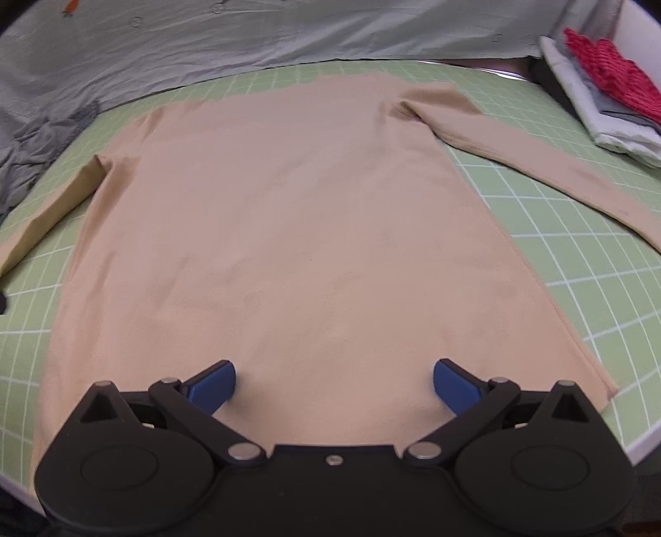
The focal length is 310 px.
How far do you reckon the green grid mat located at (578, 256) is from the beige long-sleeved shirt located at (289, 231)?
23.5 cm
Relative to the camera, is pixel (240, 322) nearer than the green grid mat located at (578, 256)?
Yes.
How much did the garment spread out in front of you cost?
Can't tell from the photo.
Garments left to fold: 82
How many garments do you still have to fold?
82 garments
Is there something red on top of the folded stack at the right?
Yes, a red item lies on top of the stack.
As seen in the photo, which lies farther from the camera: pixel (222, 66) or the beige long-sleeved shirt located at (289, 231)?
It would be pixel (222, 66).
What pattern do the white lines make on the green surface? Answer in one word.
Grid
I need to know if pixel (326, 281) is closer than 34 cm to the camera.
Yes.
